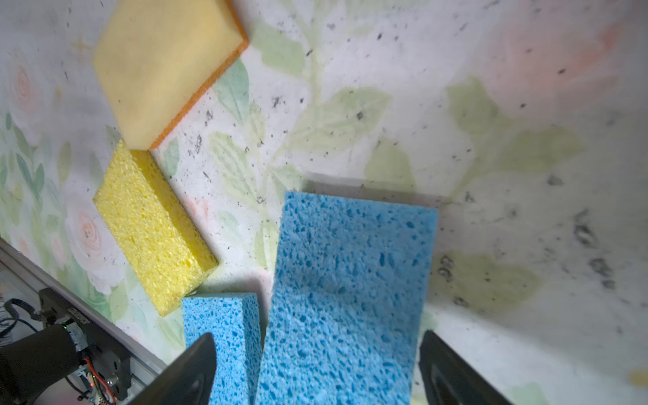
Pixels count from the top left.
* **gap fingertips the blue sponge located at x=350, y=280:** 2.9 centimeters
